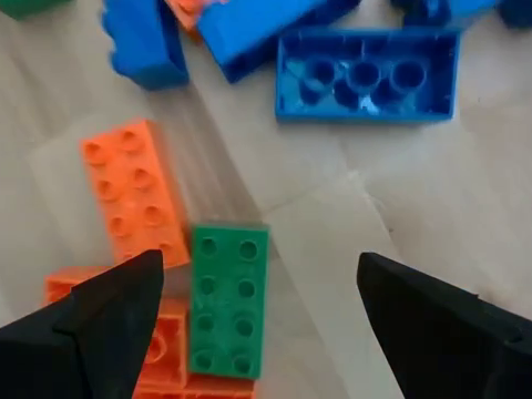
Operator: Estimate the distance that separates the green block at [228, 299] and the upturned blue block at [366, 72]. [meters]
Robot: 0.104 meters or so.
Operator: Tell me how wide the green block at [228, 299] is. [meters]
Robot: roughly 0.031 meters
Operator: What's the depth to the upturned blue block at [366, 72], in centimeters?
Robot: Maybe 13.4 centimeters.
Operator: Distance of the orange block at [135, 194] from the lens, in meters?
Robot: Somewhere near 0.151 meters.
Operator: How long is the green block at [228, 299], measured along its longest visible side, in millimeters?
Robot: Around 64 millimeters, longest side.
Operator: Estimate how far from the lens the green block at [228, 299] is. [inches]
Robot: Close to 5.9 inches.
